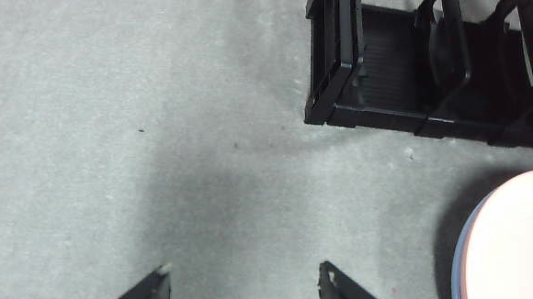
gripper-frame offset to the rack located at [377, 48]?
right: 11.5 cm, up: 4.8 cm and forward: 28.1 cm
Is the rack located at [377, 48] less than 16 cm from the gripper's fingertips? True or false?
false
